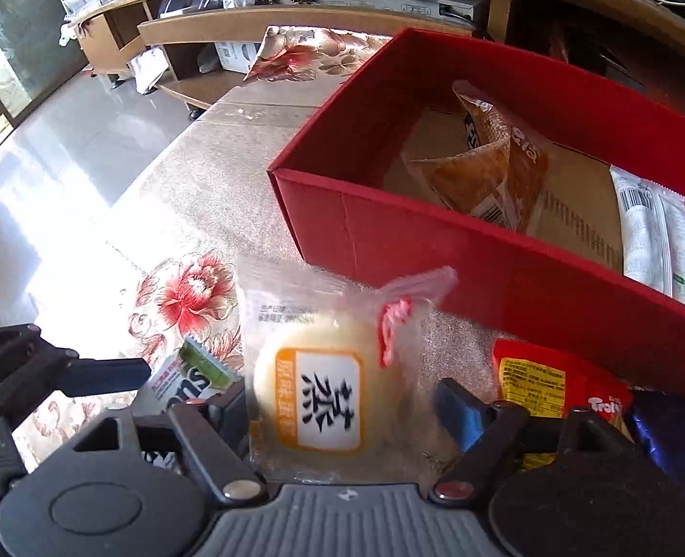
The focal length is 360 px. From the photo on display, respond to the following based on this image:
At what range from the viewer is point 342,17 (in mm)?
308

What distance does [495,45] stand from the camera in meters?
0.195

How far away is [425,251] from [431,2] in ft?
1.033

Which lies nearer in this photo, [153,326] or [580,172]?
[153,326]

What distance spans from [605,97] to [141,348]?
0.342m

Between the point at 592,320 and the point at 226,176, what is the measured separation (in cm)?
23.9

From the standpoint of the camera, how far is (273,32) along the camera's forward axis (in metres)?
0.361

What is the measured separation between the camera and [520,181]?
184 millimetres

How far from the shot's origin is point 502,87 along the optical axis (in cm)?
21.7

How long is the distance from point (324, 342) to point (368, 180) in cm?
13.4

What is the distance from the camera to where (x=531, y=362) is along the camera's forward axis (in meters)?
0.140

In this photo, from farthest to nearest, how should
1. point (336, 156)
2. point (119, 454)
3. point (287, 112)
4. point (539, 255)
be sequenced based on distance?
point (287, 112) > point (336, 156) > point (539, 255) > point (119, 454)

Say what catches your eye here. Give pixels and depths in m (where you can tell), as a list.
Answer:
- white pack [654, 235]: 0.150 m
- red candy pack [551, 384]: 0.129 m
- dark blue pack [682, 453]
- brown snack pack [494, 166]: 0.163 m
- red box [442, 235]: 0.123 m

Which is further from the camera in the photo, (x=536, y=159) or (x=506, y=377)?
(x=536, y=159)

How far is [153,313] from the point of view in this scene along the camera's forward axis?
0.628ft

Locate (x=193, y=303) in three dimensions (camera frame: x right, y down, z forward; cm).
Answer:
(-8.4, 1.3, 19.1)

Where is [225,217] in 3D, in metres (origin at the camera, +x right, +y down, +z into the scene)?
(-0.075, -0.040, 0.222)

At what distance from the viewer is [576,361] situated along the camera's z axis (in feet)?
0.449
